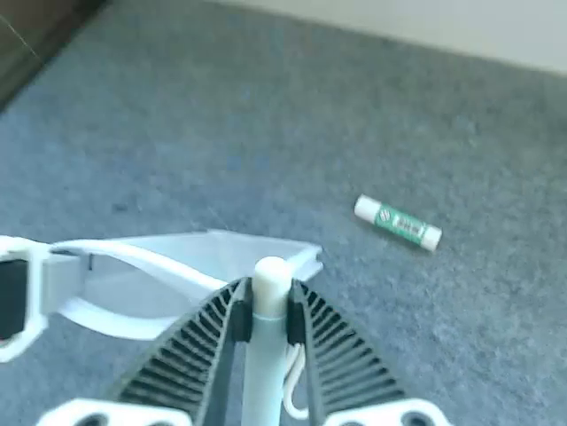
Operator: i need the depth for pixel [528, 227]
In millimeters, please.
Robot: 362 millimeters
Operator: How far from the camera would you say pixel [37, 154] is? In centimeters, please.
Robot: 53.7 centimeters
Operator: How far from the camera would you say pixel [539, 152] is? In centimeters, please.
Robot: 39.4 centimeters
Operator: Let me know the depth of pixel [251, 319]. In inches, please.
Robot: 5.1 inches
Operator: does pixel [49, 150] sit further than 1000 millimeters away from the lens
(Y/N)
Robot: N
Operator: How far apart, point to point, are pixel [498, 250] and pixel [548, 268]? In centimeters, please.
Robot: 4.1 centimeters
